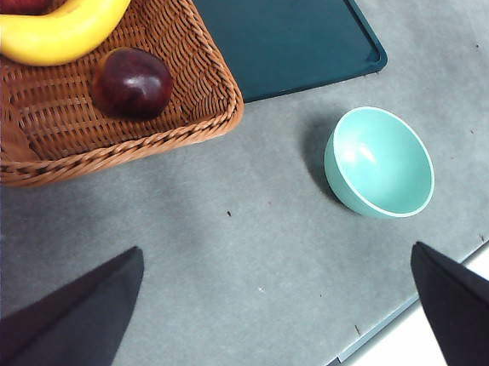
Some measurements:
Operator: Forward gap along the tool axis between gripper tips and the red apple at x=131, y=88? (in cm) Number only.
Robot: 19.1
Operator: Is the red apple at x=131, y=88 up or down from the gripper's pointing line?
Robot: up
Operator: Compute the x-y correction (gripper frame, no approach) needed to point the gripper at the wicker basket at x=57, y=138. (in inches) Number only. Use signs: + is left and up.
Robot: [7.0, -0.8]
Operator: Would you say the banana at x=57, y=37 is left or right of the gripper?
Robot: left
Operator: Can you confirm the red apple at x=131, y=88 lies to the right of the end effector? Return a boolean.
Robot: false
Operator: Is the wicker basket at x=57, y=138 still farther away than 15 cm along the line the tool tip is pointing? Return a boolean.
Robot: true
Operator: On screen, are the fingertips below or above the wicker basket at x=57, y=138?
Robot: below
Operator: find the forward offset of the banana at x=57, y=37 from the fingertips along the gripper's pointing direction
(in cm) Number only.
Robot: 21.2
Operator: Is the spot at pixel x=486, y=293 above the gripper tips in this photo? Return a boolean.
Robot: false
